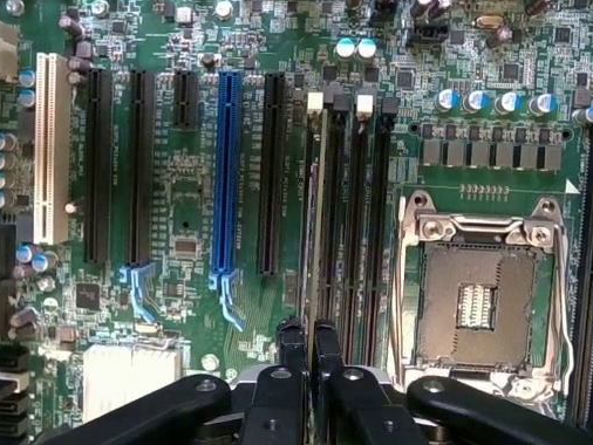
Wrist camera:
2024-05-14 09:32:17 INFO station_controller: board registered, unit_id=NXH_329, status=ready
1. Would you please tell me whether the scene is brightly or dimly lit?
Brightly lit
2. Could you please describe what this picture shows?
A black robotic gripper is positioned over a green circuit board, with its jaws around a thin upright board near the memory slots, alongside several expansion slots and an empty processor socket.
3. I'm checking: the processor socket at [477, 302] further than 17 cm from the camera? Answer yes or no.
Yes.
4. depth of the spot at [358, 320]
21.6 cm.
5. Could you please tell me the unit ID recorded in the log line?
NXH_329
